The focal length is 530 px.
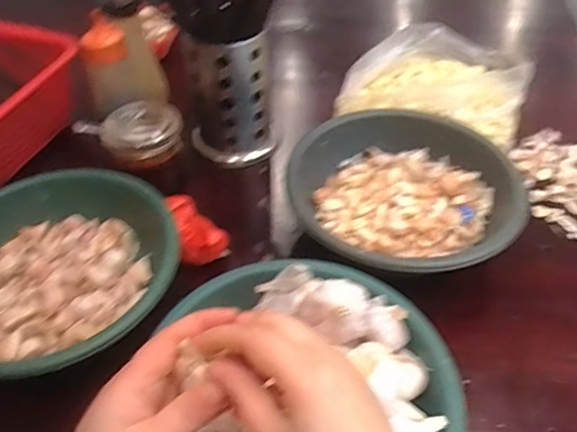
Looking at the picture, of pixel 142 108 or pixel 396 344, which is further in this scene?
pixel 142 108

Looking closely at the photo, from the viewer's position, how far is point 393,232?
54.4 centimetres

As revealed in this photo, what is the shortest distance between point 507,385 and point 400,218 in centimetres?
18.4

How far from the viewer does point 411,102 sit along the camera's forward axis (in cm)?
66.9

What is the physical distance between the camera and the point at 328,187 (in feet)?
1.99

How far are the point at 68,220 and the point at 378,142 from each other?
0.36 meters

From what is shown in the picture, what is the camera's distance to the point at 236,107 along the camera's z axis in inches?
24.44

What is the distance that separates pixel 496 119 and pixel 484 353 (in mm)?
298

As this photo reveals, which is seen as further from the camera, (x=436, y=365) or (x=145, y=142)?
(x=145, y=142)

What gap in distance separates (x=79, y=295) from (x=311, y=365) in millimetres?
317

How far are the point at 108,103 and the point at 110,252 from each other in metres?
0.24

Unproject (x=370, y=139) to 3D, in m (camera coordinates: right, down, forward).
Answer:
(0.095, -0.089, 0.619)

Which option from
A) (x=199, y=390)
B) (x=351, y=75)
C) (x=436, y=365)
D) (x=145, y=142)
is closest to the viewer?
(x=199, y=390)

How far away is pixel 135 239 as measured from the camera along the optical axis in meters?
0.55

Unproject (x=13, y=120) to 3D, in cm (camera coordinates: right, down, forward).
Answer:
(-31.3, -10.9, 58.3)

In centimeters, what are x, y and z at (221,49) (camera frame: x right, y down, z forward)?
(-7.3, -18.0, 56.5)

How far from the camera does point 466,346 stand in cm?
48.4

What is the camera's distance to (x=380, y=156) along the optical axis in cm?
62.2

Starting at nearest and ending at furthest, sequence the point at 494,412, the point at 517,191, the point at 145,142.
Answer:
1. the point at 494,412
2. the point at 517,191
3. the point at 145,142

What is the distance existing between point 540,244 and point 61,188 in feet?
1.68

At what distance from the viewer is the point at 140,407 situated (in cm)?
29.0

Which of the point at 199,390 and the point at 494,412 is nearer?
the point at 199,390

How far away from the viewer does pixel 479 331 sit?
1.633ft
